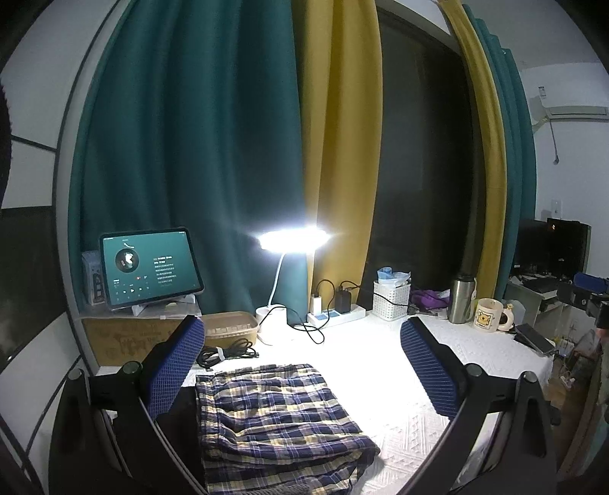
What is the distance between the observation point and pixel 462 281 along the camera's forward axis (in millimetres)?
587

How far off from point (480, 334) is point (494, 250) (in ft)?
1.47

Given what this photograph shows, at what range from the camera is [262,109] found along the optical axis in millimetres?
499

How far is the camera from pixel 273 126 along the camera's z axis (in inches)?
19.91

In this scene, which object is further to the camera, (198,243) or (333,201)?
(333,201)

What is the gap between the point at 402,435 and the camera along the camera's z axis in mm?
272

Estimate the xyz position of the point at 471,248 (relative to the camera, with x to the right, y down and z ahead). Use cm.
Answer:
(76.7, -1.4, 86.7)

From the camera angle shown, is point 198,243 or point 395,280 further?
point 395,280

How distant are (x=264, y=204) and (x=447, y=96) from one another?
3.658 feet

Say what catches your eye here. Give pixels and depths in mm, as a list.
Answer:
- lit desk lamp (290, 240): 497 mm
- white-covered table (381, 366): 477 mm
- plaid pants (273, 423): 280 mm

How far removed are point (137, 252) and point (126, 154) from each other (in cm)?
27.1

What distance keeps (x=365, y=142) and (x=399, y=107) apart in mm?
488

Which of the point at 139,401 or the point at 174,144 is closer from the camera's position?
the point at 139,401

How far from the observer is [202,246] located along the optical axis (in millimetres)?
565

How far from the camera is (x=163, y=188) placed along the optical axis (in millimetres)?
523

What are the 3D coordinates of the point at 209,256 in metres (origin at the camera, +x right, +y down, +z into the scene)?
(-0.242, 0.012, 0.573)

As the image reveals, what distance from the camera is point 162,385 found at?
0.07 meters

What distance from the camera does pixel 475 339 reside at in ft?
1.65
